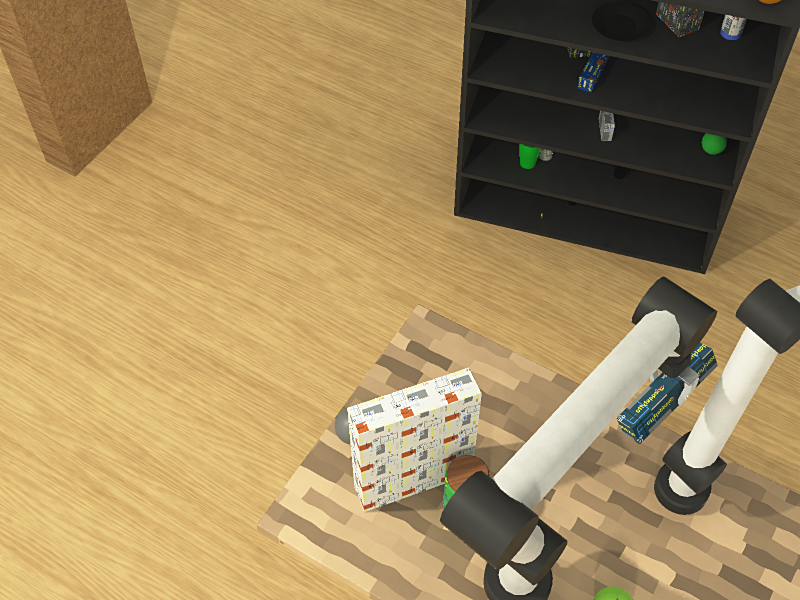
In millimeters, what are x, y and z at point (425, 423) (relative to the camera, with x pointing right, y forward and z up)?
(40, 1681, -192)

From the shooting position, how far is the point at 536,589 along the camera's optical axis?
5.734ft

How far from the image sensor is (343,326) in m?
3.144

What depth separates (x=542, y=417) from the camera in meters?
1.967

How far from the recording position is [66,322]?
124.22 inches

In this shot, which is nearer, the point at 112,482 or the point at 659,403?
the point at 659,403

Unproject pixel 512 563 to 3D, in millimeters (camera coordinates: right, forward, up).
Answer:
(169, 1625, -396)

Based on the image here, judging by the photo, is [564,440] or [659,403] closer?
[564,440]

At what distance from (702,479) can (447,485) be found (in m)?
0.413

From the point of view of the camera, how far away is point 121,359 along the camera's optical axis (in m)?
3.082

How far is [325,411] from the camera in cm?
298.3

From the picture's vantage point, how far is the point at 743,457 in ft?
9.507

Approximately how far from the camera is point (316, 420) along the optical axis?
296.7cm

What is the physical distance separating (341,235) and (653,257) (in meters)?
0.951

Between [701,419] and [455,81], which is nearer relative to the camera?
[701,419]

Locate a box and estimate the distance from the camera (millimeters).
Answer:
(662, 397), 1813 millimeters

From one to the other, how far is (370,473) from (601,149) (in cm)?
156.0

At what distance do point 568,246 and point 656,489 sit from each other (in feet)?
5.007
